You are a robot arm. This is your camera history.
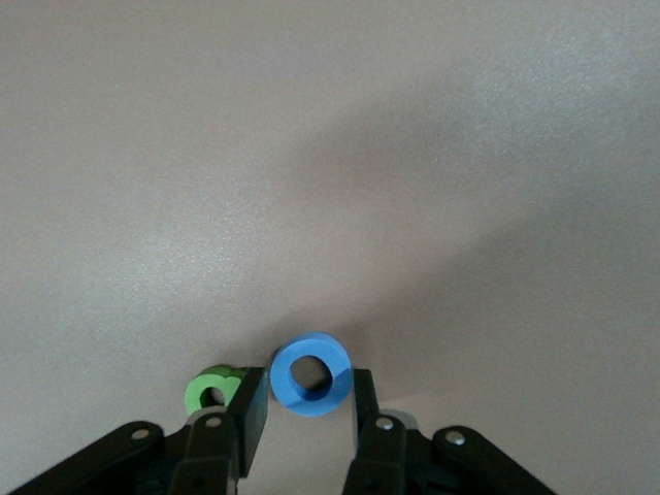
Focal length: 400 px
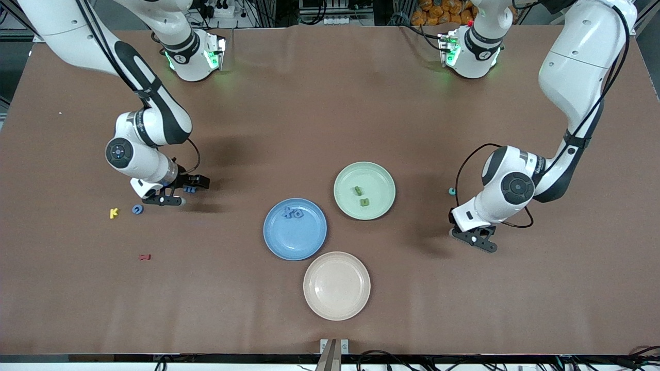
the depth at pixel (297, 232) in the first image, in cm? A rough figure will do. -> That's 16 centimeters.
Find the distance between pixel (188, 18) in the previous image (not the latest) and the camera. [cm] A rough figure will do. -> Somewhere near 15 centimeters.
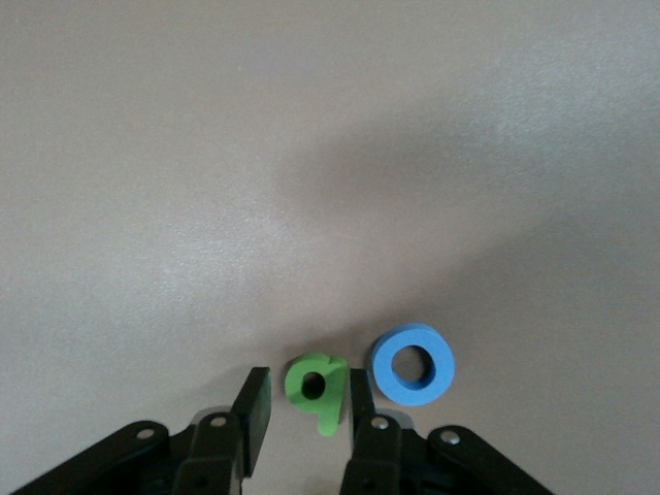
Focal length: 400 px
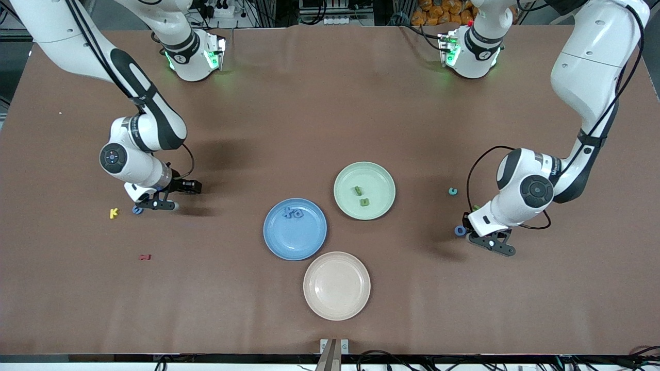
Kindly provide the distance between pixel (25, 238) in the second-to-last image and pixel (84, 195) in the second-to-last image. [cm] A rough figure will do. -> Straight line: 3 centimeters.
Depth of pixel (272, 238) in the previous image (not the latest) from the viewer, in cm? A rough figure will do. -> Close to 17 centimeters.
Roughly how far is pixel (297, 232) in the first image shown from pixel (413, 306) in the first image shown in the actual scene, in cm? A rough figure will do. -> Best guess: 6 centimeters.
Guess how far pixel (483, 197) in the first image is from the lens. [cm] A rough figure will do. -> Approximately 16 centimeters.
